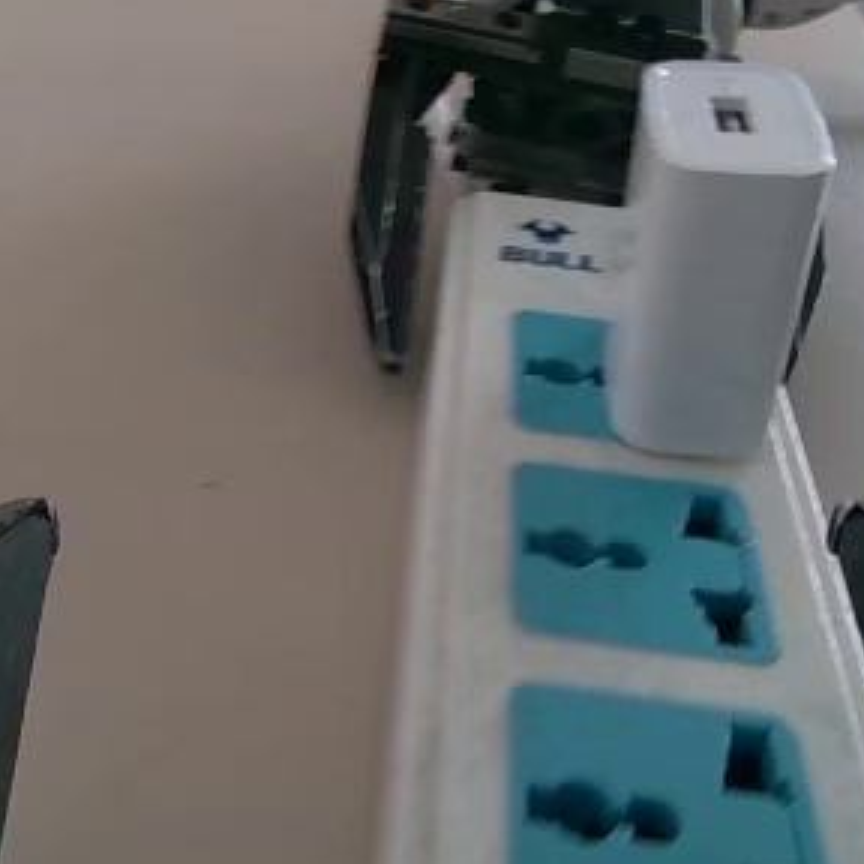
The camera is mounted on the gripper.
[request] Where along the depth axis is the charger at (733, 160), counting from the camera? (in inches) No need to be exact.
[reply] It's about 6 in away.
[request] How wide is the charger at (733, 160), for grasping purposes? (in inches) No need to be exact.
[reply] It's about 1 in across.
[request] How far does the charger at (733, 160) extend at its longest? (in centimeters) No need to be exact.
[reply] 6 cm, roughly.
